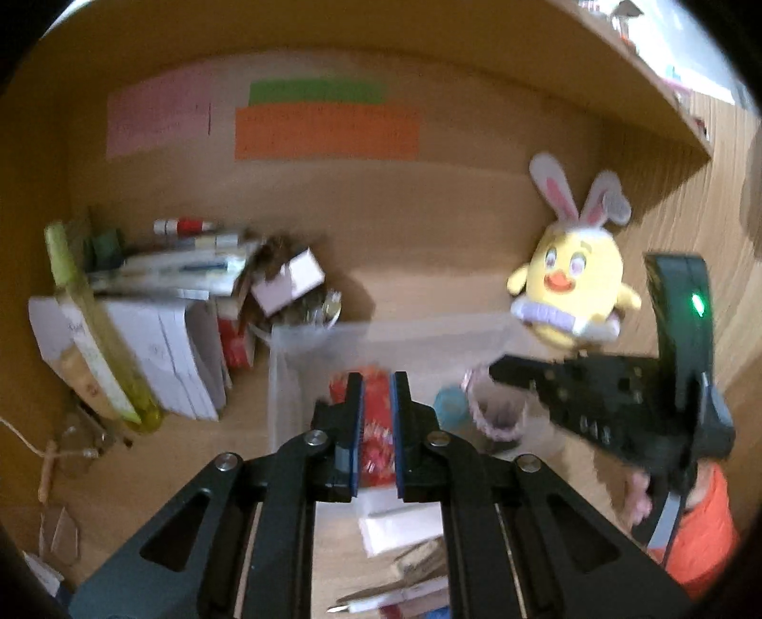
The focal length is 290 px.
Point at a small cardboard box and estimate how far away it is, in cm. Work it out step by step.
Location: (291, 281)
Edges: (257, 302), (318, 263)
Size in pixels = √((318 − 257)² + (302 − 263)²) = 72 px
Physical size ≈ 7.4 cm
Distance from the camera = focal length × physical size / size in pixels = 290 × 7.4 / 72 = 29.8 cm
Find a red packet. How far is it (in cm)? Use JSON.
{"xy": [337, 388], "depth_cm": 26.3}
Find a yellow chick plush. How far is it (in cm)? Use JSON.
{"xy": [572, 281], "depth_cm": 32.1}
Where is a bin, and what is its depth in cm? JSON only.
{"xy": [381, 334], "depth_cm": 28.2}
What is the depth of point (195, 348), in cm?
19.8
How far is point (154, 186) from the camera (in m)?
0.243
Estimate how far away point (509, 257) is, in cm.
42.8
